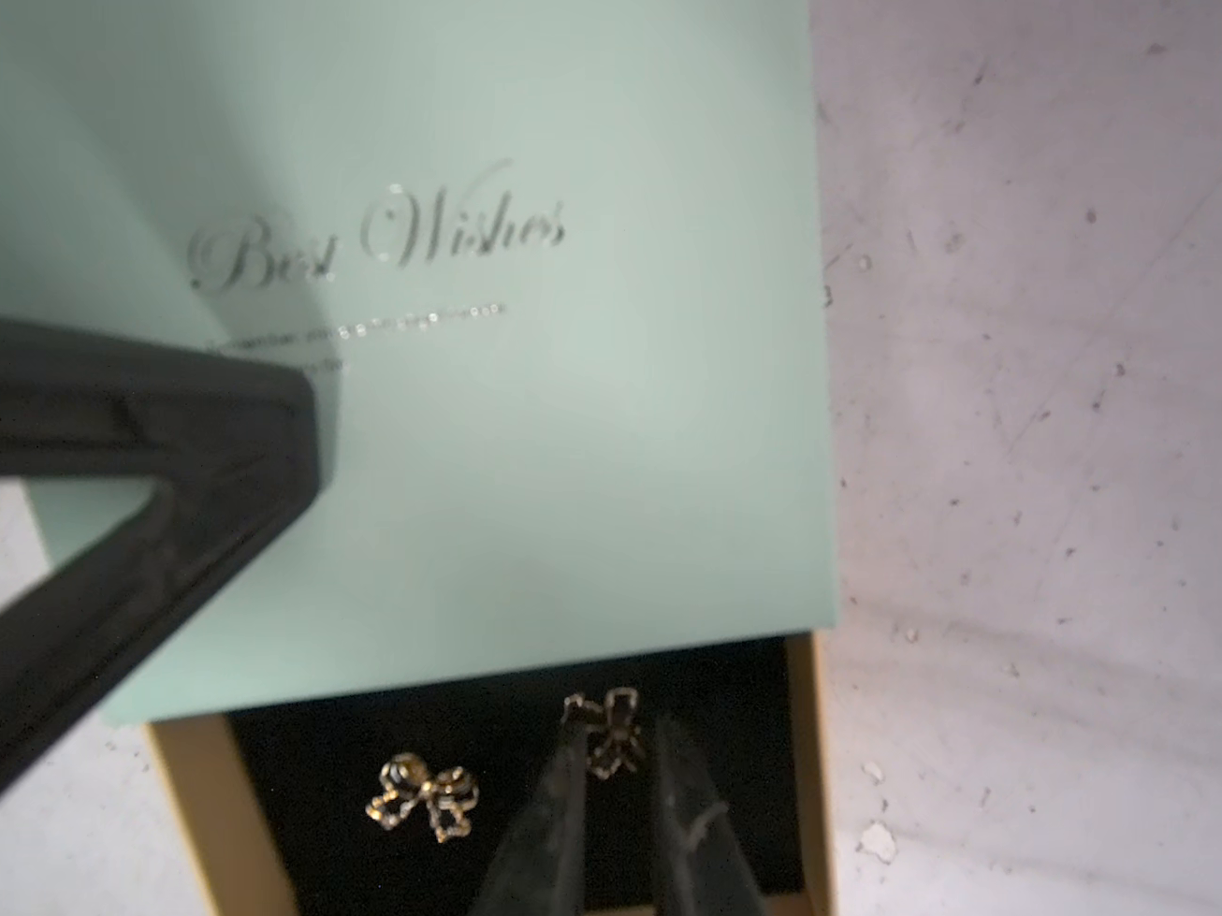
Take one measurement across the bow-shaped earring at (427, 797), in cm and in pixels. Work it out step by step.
True size ≈ 1.6 cm
Endpoints: (384, 788), (472, 808)
Size in the image = √((472 - 384)² + (808 - 788)²) = 90 px
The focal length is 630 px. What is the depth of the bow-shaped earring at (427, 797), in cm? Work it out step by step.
Distance from the camera = focal length × true size / size in the image = 630 × 1.6 / 90 = 11.2 cm
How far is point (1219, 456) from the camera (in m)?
0.109
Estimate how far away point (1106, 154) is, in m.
0.100
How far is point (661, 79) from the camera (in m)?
0.068
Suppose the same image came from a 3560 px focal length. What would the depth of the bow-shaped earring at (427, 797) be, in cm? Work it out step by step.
Distance from the camera = focal length × true size / size in the image = 3560 × 1.6 / 90 = 63.3 cm
